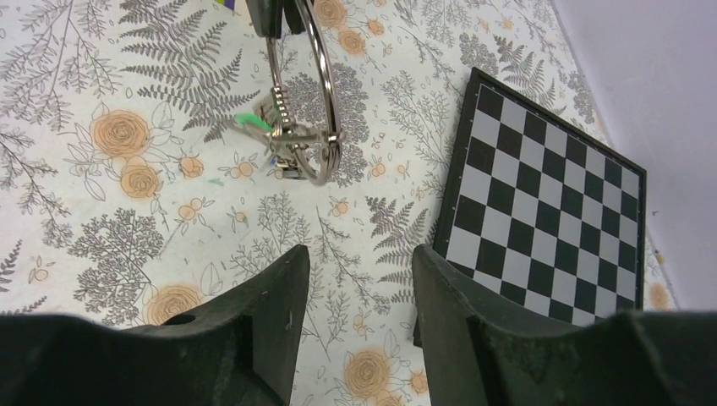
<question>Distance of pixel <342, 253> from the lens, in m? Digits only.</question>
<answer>0.342</answer>
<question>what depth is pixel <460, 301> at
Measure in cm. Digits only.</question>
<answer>8.7</answer>
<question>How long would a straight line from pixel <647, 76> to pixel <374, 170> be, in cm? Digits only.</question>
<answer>42.4</answer>
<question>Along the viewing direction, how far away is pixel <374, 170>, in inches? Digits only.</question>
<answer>14.7</answer>
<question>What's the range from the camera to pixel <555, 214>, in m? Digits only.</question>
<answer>0.431</answer>
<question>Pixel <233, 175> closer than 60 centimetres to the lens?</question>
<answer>Yes</answer>
